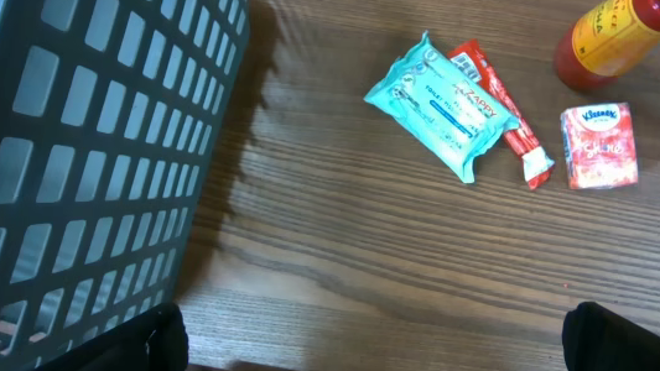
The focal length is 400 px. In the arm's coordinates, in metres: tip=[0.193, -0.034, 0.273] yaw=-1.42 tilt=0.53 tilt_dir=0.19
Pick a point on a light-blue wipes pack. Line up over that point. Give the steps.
Light-blue wipes pack: pixel (425, 94)
Going straight down, the gripper lands at: (385, 239)
Offset right in the picture ≈ 0.034 m
Offset up in the picture ≈ 0.131 m
Picture right, in the arm's axes = (cos(yaw), sin(yaw)) = (cos(-1.42), sin(-1.42)) = (0.150, -0.989)
Picture up, in the arm's axes = (-sin(yaw), cos(yaw)) = (0.989, 0.150)
Move = offset right * picture right + offset up * picture up = 0.034 * (0.150, -0.989) + 0.131 * (0.989, 0.150) = (0.135, -0.014) m
Goal = tip + move = (0.193, -0.034) + (0.135, -0.014) = (0.328, -0.048) m
Length of the move = sqrt(0.135^2 + (-0.014)^2) = 0.136 m
Lined up to begin with (within 0.02 m)? 0.136 >= 0.02, so no
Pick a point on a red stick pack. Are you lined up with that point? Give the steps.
Red stick pack: pixel (469, 57)
Going straight down, the gripper lands at: (385, 239)
Offset right in the picture ≈ 0.078 m
Offset up in the picture ≈ 0.174 m
Picture right, in the arm's axes = (cos(yaw), sin(yaw)) = (cos(-1.42), sin(-1.42)) = (0.150, -0.989)
Picture up, in the arm's axes = (-sin(yaw), cos(yaw)) = (0.989, 0.150)
Move = offset right * picture right + offset up * picture up = 0.078 * (0.150, -0.989) + 0.174 * (0.989, 0.150) = (0.184, -0.051) m
Goal = tip + move = (0.193, -0.034) + (0.184, -0.051) = (0.377, -0.085) m
Length of the move = sqrt(0.184^2 + (-0.051)^2) = 0.191 m
Lined up (within 0.02 m)? 0.191 >= 0.02, so no
